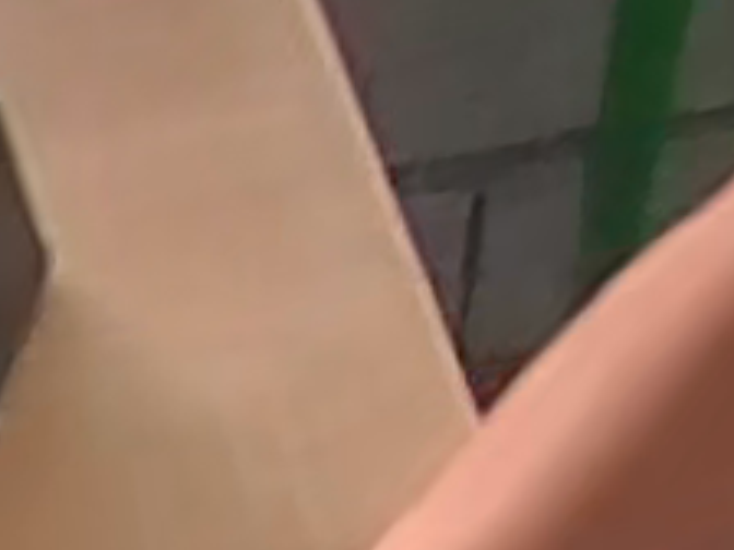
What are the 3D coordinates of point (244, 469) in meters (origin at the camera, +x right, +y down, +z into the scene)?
(-0.036, 0.056, 0.684)

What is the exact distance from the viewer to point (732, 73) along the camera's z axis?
5.105 feet

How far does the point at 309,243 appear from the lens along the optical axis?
2.374ft

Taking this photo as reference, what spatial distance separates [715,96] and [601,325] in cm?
108.3

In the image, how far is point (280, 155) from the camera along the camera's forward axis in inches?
29.14

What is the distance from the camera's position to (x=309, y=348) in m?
0.706

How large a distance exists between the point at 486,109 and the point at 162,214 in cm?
79.0

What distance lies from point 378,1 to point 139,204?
665 mm

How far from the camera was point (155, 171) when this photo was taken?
73.6cm

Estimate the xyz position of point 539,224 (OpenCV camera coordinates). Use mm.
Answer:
(114, -34, 1587)

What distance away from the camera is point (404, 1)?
54.19 inches

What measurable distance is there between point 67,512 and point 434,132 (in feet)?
2.819

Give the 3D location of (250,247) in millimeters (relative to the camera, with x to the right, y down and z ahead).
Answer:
(-36, -8, 722)

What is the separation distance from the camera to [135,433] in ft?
2.250

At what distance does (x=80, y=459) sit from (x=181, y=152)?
0.375 ft

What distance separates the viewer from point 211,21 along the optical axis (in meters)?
0.782

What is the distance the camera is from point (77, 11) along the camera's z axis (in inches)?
30.94

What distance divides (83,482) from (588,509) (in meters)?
0.228
